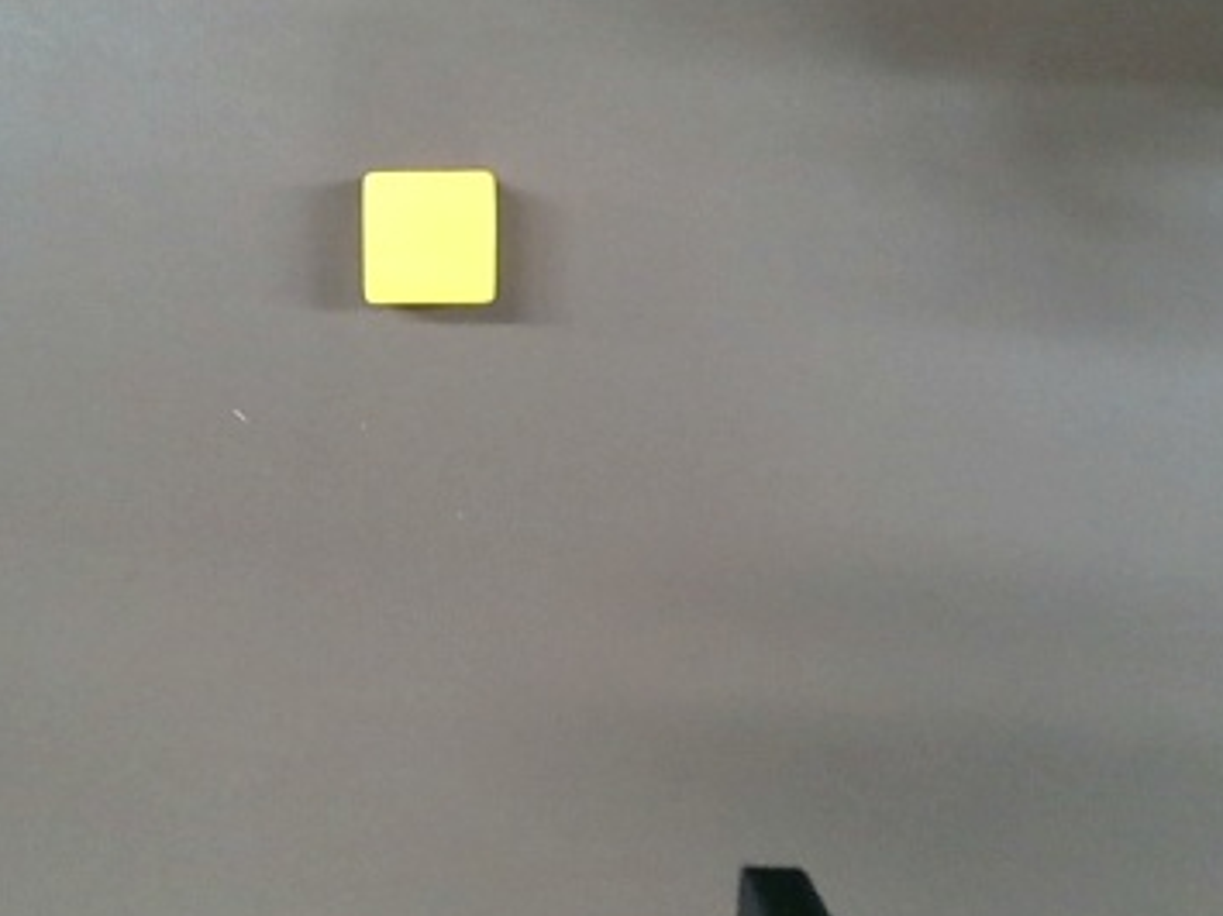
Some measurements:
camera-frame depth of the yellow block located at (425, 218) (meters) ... 0.504
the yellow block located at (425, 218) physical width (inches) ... 1.9
